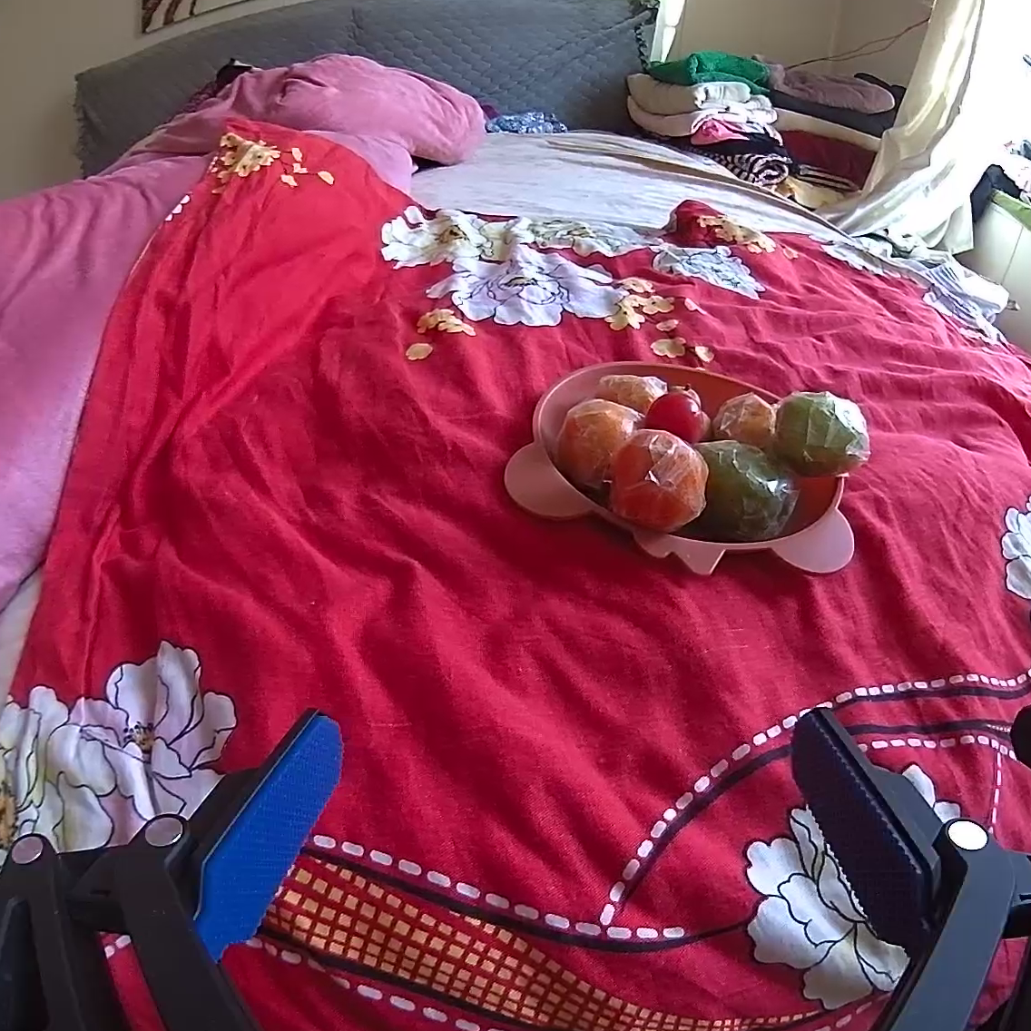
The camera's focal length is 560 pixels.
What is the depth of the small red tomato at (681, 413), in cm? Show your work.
Actual size ≈ 2.9 cm
Endpoints: (652, 403), (709, 423)
Size in the image = √((709 - 652)² + (423 - 403)²) = 60 px
Distance = focal length × actual size / size in the image = 560 × 2.9 / 60 = 27.1 cm
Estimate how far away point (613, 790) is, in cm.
17.0
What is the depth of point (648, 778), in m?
0.175
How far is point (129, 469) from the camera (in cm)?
24.1
